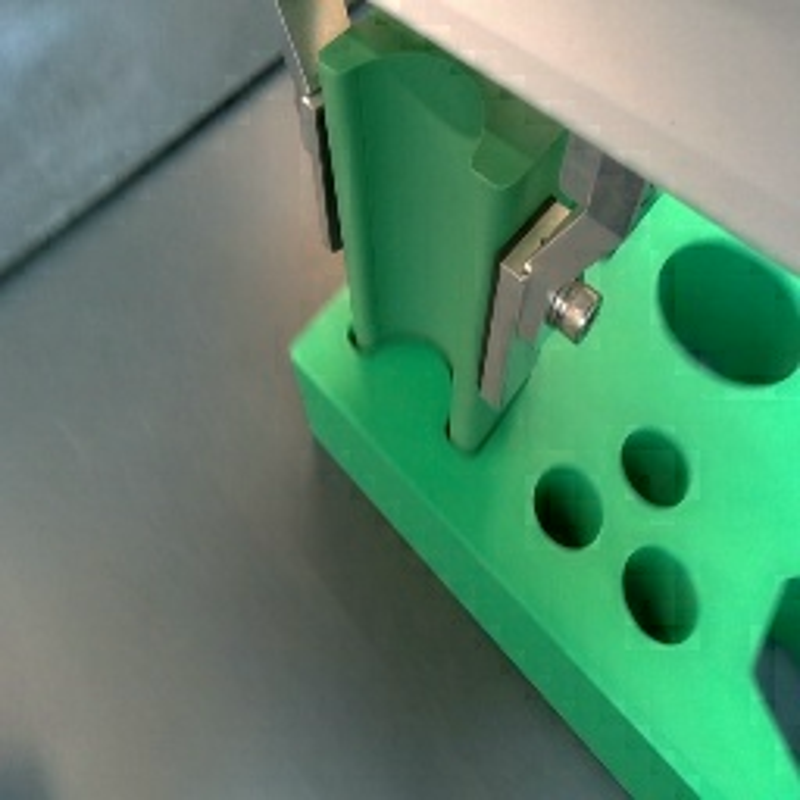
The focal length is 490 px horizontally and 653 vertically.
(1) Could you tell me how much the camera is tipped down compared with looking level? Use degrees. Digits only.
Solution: 59
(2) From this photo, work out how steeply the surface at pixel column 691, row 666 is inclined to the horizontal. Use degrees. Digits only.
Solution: 2
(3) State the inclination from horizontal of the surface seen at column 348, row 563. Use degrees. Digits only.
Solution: 0
